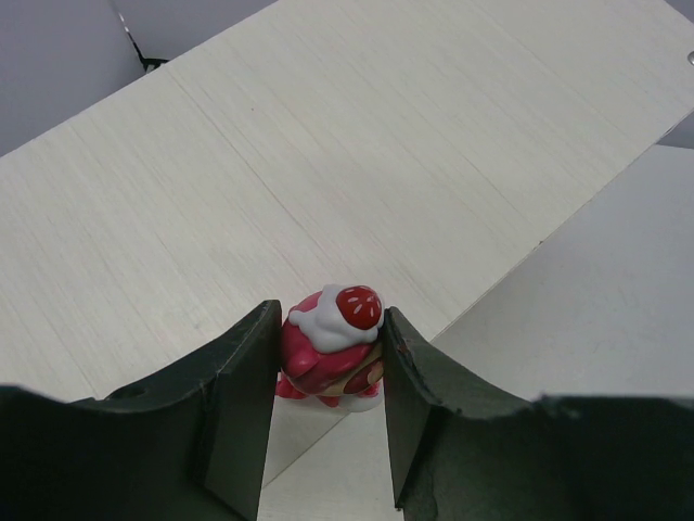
Operator: If I drew a straight line from pixel (253, 126) to the red strawberry-topped bear at (330, 340), how long would it be? Measure in centimeters.
Robot: 13.6
Operator: Does the red strawberry-topped bear at (330, 340) appear closer to the camera than pixel (262, 286) in this picture? Write 1 for yes and 0 for no.
Robot: 1
Operator: For this image, is pixel (196, 269) less than 10 cm away from the camera? Write 1 for yes and 0 for no.
Robot: 0
